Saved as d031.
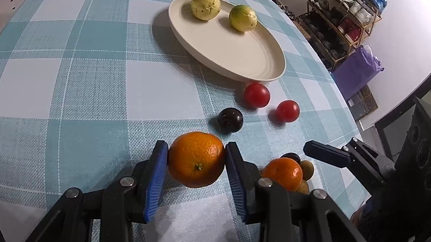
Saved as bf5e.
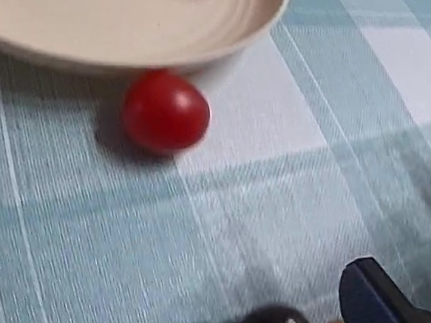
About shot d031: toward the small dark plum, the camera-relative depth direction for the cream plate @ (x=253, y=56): closer
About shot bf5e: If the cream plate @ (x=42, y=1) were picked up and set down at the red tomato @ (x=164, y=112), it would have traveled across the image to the right.
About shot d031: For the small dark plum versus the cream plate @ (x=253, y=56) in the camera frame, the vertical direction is down.
